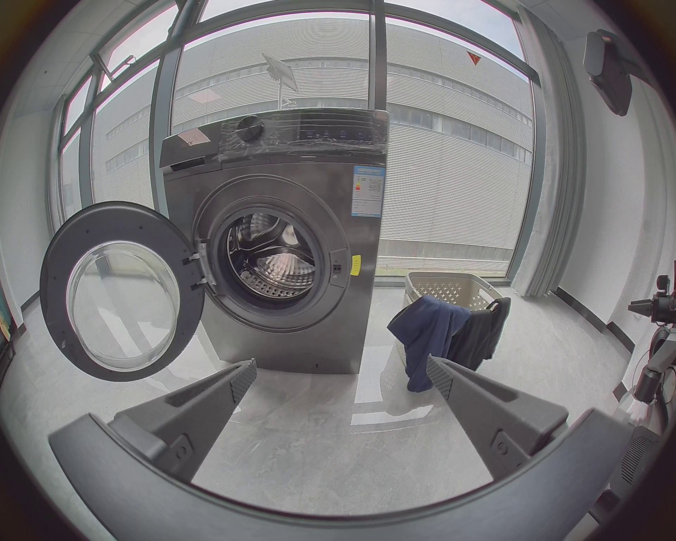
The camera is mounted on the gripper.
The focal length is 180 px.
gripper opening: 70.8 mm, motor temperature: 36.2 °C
**Depth reading at the basket at x=451, y=288? Answer in millimetres. Return JSON.**
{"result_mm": 758}

**How much farther from the camera is pixel x=473, y=202 than pixel x=317, y=344? Answer in millimetres. Return JSON.**
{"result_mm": 547}

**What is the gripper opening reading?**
70.8 mm

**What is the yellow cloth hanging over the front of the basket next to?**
The cloth there isn't yellow; it's dark blue and black.

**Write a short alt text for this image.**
Fisheye view from a gripper facing an open washing machine and a basket of clothes by large windows.

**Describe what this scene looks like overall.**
A dark grey front-loading machine stands with its round door open in a bright room with a shiny tiled floor and tall windows. Beside it is a light-coloured basket with dark cloth hanging over its edge. Two gripper fingers reach in from the bottom of the wide, fisheye view.

**Which is nearer in depth, pixel x=388, y=244 or pixel x=312, y=362? Return JSON.**
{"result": "pixel x=312, y=362"}

